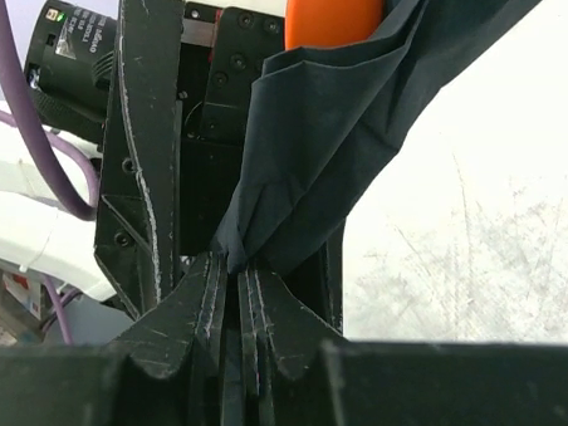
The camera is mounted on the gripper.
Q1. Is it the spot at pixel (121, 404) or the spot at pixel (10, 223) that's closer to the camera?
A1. The spot at pixel (121, 404).

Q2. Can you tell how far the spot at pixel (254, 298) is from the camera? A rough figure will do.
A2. About 10 cm.

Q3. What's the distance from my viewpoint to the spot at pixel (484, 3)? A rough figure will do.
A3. About 9 cm.

